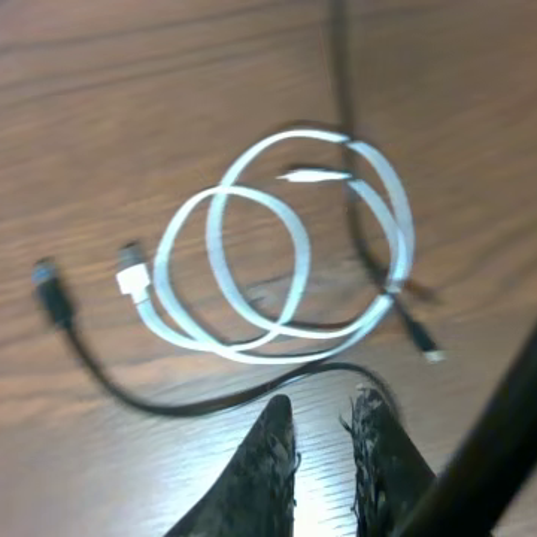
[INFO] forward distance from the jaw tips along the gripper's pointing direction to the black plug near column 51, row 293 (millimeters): 197
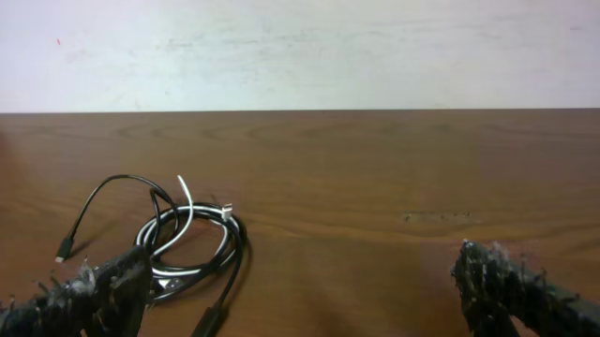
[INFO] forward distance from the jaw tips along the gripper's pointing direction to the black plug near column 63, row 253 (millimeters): 190
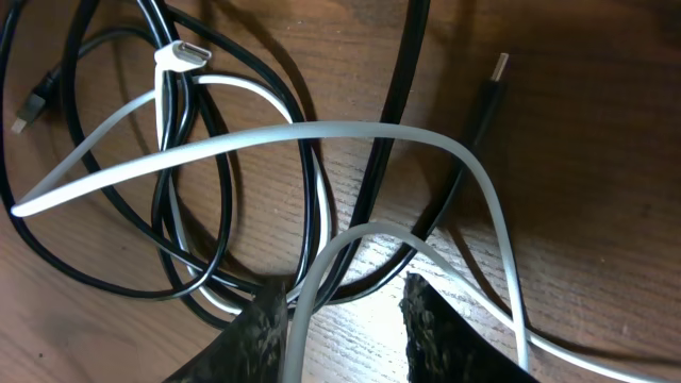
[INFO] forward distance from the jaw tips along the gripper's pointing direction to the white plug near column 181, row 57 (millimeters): 51
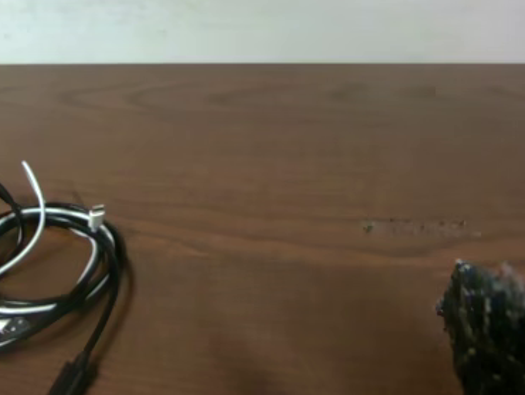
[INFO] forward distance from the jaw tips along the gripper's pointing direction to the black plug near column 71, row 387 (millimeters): 100
